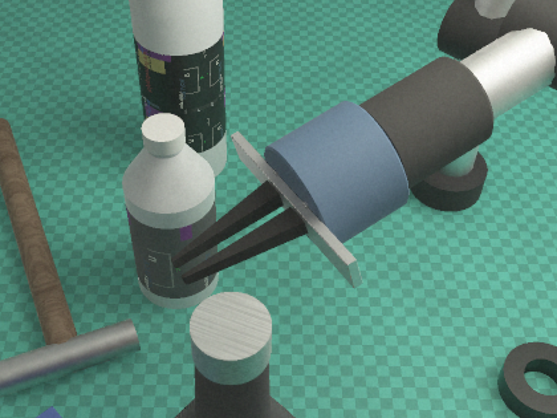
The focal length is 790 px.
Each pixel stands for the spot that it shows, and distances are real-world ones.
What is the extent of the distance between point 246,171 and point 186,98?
11.8cm

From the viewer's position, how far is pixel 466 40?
2.018 ft

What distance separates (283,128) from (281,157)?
1.264ft

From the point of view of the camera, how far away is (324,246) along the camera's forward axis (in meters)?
0.421

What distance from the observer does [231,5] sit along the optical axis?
956 mm

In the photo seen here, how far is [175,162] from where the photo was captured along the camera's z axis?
558 millimetres

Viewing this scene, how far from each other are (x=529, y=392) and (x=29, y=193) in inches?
18.00

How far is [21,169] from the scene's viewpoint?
2.394 ft

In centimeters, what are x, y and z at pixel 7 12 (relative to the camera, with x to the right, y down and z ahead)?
(-32.1, -23.2, 93.4)

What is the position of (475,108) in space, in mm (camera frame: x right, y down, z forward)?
(110, -56, 446)

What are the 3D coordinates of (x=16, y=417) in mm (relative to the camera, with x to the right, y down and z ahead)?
(-196, 156, 580)

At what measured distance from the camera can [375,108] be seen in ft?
1.460

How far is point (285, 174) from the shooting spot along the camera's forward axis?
439mm

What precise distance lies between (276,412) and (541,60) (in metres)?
0.264

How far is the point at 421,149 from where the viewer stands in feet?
1.443

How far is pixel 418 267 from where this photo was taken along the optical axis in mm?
691
